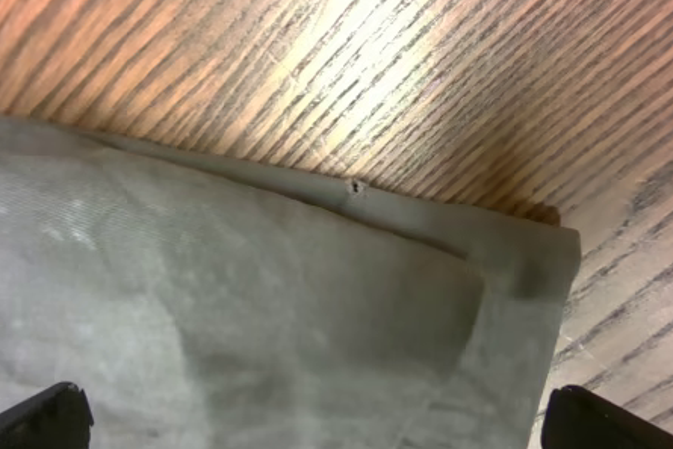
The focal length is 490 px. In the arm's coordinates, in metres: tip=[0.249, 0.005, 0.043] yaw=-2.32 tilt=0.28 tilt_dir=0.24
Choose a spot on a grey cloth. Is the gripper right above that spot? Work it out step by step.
Grey cloth: at (295, 319)
Where the gripper would land: (357, 307)
Offset right in the image ≈ -0.019 m
Offset up in the image ≈ -0.006 m
Image right, in the arm's axes = (cos(yaw), sin(yaw)) = (cos(-2.32), sin(-2.32)) = (-0.681, -0.732)
Image up, in the arm's axes = (-sin(yaw), cos(yaw)) = (0.732, -0.681)
Move = offset right × image right + offset up × image up = -0.019 × (-0.681, -0.732) + (-0.006) × (0.732, -0.681) = (0.009, 0.018) m
Target = tip + move = (0.249, 0.005) + (0.009, 0.018) = (0.258, 0.023) m
Distance to move = √(0.009² + 0.018²) = 0.02012 m
Lined up (within 0.02 m)? 0.02012 ≥ 0.02, so no
